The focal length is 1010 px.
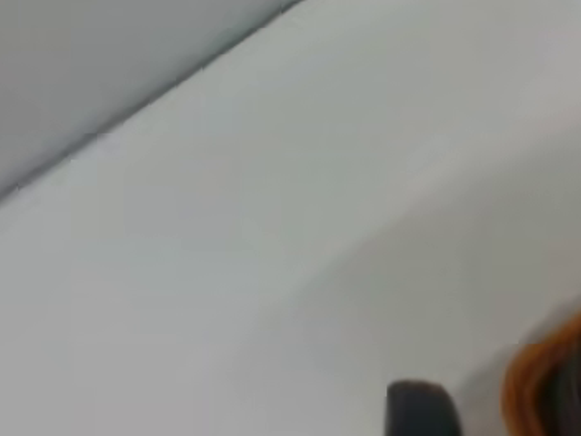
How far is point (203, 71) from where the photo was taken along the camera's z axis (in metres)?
0.63

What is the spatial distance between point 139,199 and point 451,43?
0.22m

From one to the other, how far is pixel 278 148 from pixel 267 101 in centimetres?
3.3

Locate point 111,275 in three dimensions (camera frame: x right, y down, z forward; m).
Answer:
(-0.104, 0.034, 0.586)

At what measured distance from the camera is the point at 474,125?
0.62m

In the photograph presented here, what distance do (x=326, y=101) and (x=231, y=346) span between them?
0.16 meters

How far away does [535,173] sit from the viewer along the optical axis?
60.5 cm

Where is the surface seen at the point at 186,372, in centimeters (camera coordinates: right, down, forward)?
(-5.8, 8.7, 56.8)

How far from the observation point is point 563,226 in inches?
23.38

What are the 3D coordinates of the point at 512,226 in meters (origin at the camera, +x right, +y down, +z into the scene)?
(0.131, 0.005, 0.595)

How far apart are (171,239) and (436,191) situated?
0.527 ft

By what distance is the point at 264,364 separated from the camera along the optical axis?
0.57m

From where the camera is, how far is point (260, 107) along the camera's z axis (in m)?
0.62

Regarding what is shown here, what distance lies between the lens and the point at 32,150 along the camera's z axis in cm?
62.7

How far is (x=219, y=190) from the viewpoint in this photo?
604mm

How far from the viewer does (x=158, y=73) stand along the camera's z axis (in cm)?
64.6

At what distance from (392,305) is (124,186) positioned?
17.5cm

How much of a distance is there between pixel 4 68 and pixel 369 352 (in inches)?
10.13
